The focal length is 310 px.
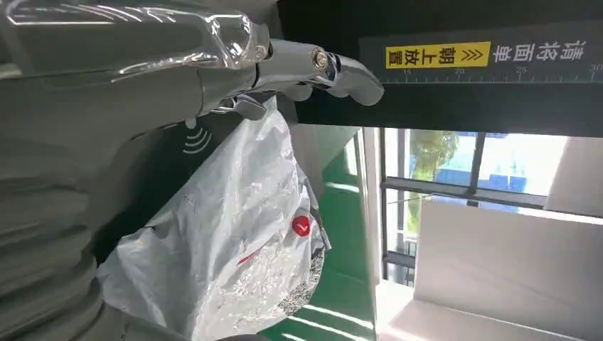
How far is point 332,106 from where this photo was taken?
0.370 metres

